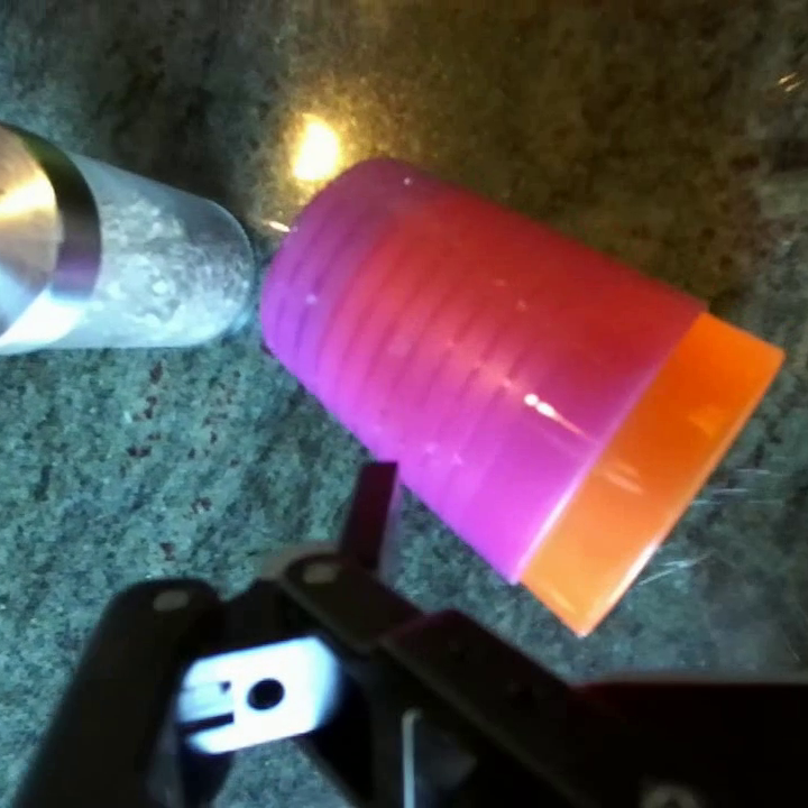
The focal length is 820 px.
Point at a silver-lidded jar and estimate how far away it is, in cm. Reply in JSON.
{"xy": [27, 250], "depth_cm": 14.9}
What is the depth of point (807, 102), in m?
0.211
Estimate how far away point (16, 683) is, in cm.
26.1
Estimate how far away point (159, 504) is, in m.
0.248
